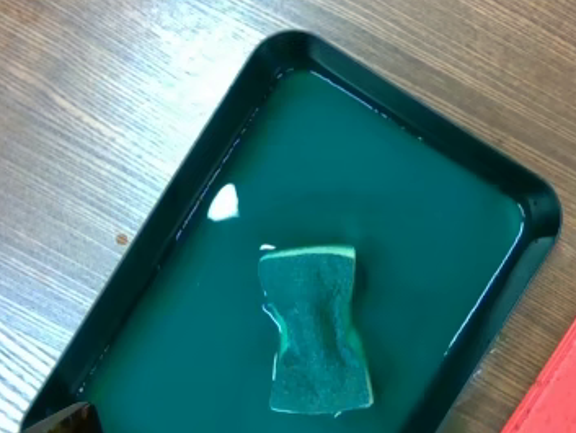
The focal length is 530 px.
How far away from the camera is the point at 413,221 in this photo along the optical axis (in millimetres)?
308

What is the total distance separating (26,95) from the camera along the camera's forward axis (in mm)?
346

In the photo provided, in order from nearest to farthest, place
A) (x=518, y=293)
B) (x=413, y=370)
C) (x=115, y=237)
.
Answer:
(x=518, y=293)
(x=413, y=370)
(x=115, y=237)

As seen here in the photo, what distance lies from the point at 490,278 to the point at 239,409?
0.168 metres

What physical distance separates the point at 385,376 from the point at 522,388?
0.083 metres

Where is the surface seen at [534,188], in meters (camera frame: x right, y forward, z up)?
(0.135, 0.276, 0.016)

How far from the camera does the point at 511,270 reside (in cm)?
29.6

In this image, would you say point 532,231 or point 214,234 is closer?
point 532,231

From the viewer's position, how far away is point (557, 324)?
29.5 centimetres

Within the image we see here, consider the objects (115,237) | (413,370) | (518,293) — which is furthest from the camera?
(115,237)

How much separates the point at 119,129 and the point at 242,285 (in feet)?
0.386

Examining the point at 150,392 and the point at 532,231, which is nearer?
the point at 532,231

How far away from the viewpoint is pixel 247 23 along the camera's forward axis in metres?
0.333

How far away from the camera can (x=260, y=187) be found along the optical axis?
322 millimetres

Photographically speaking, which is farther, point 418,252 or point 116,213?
point 116,213

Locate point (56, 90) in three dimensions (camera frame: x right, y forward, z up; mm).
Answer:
(-135, 344, 74)

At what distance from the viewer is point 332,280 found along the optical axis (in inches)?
11.26

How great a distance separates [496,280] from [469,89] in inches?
4.60

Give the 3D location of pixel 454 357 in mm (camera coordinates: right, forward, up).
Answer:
(98, 300, -83)

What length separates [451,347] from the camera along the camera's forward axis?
30.0cm

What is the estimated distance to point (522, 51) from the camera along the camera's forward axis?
310 millimetres

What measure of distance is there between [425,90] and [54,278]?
247mm

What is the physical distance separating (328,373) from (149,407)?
0.111 meters
